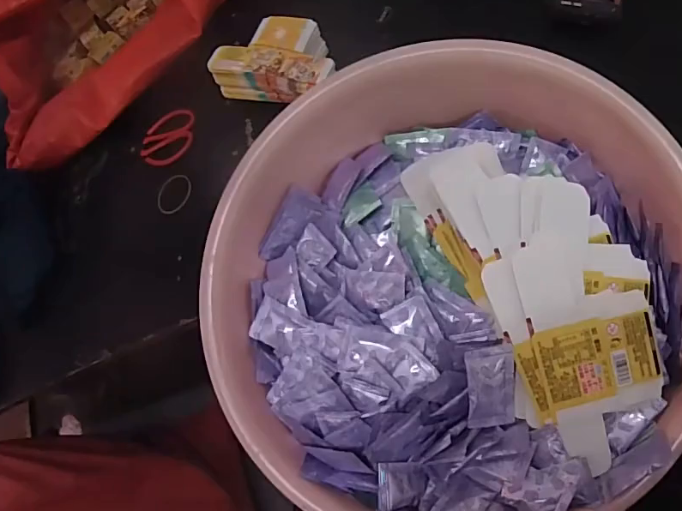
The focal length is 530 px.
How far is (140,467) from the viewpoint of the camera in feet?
2.544

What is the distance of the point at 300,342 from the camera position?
0.371 metres

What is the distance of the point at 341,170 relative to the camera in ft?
1.381

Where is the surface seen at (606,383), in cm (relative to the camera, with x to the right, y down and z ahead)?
(16.3, 7.9, 29.1)

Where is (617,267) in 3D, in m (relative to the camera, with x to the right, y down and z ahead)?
(0.175, 0.005, 0.305)

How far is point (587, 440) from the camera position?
0.295 metres

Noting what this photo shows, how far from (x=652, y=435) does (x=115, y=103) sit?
69.0 centimetres

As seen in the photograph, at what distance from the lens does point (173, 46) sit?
0.624m

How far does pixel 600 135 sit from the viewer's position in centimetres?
35.0

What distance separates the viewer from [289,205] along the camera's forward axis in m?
0.400

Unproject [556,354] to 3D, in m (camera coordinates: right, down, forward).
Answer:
(0.132, 0.061, 0.303)

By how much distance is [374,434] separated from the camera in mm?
326

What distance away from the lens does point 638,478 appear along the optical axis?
264 millimetres
